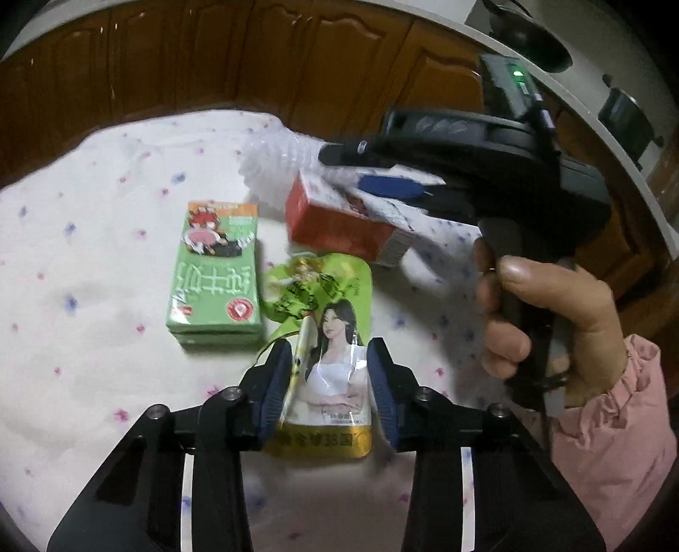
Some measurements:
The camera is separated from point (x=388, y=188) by 18.2 centimetres.
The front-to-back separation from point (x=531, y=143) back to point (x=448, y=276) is 14.8 centimetres.
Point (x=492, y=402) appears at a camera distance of 16.2 centimetres.
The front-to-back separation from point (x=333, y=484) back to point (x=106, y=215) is 4.1 centimetres.
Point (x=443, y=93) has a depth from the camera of 50.5 centimetres.
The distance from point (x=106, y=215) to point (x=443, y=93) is 73.6 centimetres.
